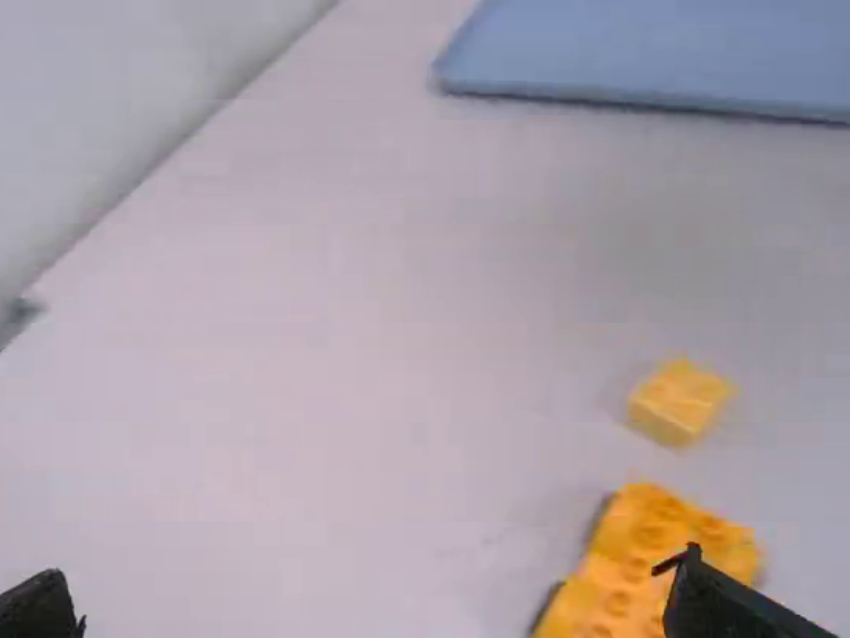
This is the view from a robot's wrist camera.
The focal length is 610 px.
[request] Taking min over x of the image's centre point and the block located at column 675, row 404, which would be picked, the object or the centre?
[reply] The centre.
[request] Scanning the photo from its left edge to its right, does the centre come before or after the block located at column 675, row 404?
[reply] Before.
